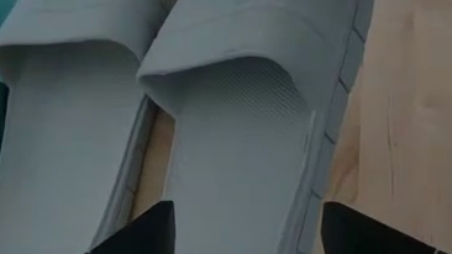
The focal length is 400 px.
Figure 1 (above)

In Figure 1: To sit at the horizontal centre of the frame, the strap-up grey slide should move right.
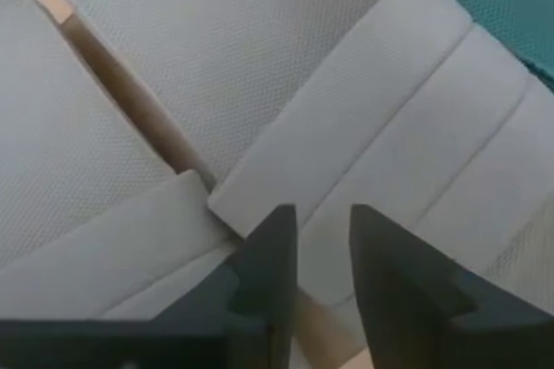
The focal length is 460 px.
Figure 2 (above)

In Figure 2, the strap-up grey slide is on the right.
